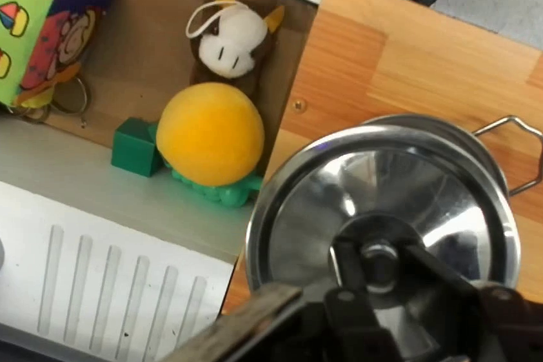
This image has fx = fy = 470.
The span of the yellow ball from edge to edge is 0.06 m.
The depth of the metal lid at (382,183) is 0.17 m.
The z-distance from the camera to the yellow ball is 0.28 m.
